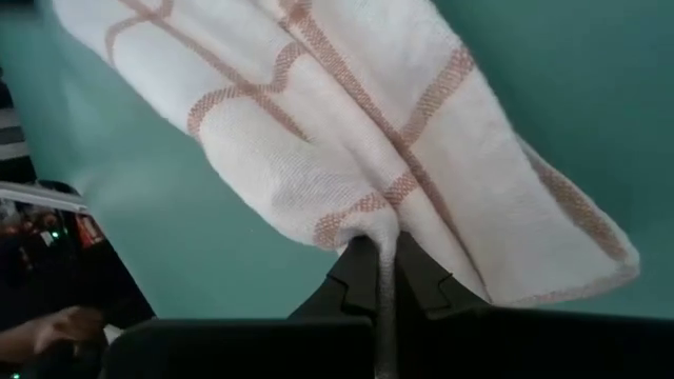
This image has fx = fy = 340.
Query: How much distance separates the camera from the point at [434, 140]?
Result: 12.0 cm
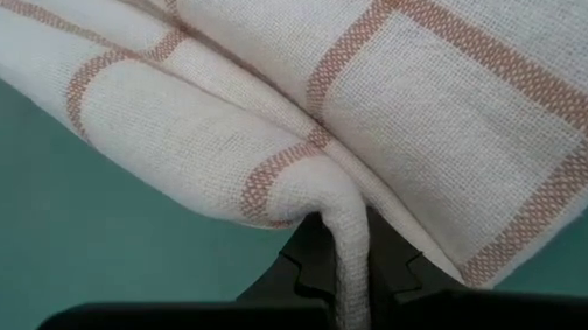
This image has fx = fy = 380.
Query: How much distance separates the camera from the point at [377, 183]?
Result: 13.2 cm
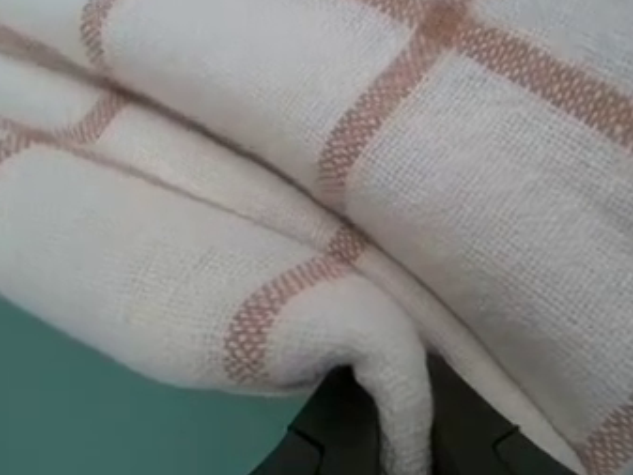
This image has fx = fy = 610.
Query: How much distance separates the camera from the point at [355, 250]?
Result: 13.2 cm
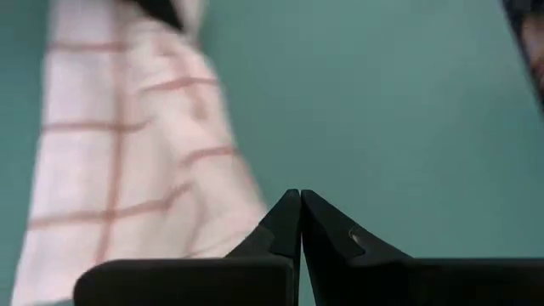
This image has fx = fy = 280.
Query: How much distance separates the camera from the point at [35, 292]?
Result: 16.1 cm
